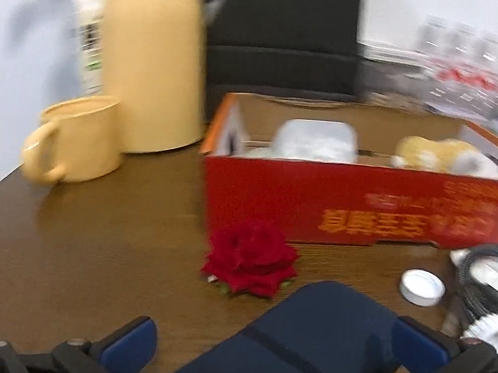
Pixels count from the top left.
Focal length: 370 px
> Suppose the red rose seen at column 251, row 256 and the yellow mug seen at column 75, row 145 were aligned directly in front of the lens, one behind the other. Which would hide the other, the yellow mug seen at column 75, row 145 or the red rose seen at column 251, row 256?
the red rose
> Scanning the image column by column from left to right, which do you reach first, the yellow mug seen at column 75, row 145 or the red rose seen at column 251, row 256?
the yellow mug
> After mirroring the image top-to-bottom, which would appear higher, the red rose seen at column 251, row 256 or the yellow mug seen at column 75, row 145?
the red rose
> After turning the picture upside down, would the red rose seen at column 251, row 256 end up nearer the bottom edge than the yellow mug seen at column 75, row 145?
no
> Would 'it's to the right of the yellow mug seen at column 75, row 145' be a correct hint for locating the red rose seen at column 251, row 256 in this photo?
yes
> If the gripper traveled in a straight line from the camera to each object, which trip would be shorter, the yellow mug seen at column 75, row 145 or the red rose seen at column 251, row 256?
the red rose
